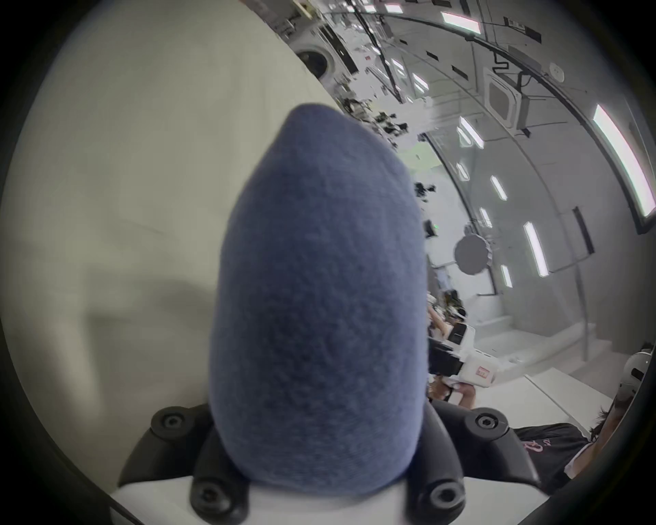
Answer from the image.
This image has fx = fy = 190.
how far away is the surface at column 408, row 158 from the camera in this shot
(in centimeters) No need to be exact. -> roughly 493 centimeters
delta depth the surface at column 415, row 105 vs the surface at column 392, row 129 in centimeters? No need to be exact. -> roughly 89 centimeters
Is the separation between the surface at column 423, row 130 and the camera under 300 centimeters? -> no
